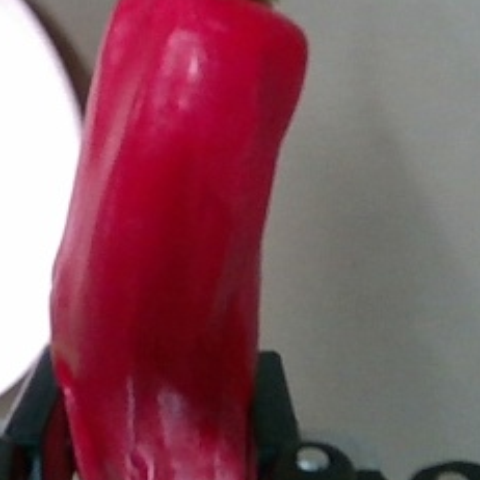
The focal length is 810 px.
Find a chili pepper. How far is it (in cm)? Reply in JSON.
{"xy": [198, 69], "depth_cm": 11.5}
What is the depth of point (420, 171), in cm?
27.0
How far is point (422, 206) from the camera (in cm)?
27.1
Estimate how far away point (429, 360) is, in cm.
27.7
